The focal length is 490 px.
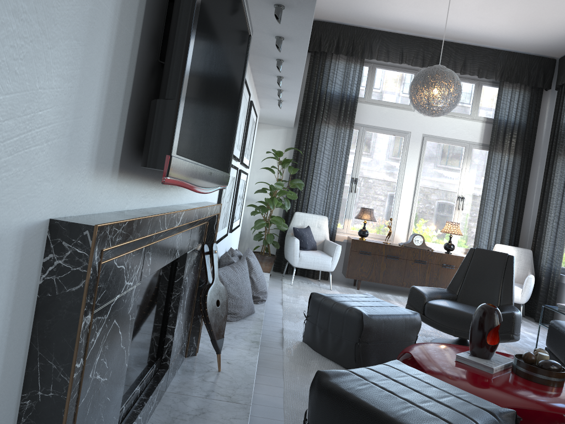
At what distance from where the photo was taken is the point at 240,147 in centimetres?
363

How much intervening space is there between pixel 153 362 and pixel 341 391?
72cm

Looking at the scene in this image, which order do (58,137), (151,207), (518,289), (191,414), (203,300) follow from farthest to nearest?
(518,289) > (203,300) > (191,414) > (151,207) > (58,137)

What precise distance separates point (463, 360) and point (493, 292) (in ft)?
5.78

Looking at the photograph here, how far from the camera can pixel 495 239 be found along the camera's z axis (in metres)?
6.34

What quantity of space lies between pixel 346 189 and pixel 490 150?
1902 millimetres

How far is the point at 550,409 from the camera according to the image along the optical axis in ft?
7.03

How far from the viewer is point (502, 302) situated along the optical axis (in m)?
4.00

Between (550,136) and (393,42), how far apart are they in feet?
7.64

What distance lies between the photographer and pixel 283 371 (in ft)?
9.27

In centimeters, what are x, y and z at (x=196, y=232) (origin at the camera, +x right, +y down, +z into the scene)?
(-37, 17, 210)

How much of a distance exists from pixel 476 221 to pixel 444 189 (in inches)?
23.5

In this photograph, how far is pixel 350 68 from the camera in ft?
20.7

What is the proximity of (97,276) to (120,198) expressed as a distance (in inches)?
12.8

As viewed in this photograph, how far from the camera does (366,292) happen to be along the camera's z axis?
589cm

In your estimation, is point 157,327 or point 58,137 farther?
point 157,327

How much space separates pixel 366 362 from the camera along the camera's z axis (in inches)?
119

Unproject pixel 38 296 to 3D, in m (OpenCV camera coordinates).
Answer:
(-0.40, 0.17, 0.80)

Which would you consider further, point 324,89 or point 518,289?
point 324,89

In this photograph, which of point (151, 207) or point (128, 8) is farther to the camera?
point (151, 207)

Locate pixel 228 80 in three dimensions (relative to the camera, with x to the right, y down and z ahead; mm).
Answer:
(-193, -400, 1754)

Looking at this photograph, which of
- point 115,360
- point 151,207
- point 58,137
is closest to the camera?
point 58,137

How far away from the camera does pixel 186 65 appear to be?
106cm
